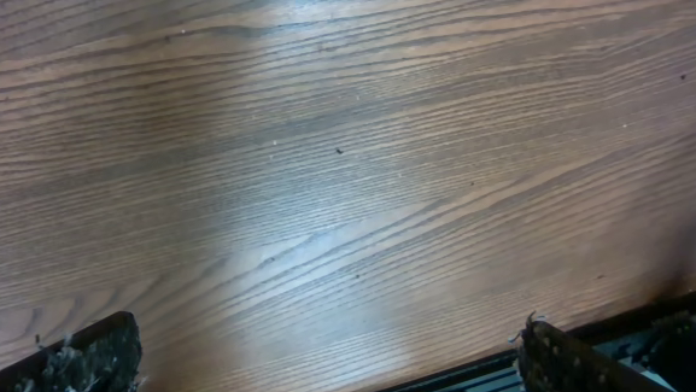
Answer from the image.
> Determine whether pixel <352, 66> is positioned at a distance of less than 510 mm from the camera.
yep
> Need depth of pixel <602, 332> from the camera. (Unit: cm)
42.7 cm.
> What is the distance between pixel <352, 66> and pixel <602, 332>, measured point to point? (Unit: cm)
The distance is about 39.5 cm.
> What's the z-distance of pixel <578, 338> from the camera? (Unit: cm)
It's about 43.0 cm away.
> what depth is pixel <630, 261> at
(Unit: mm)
Maybe 405 mm.
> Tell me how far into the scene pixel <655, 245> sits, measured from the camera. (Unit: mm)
Around 402 mm.
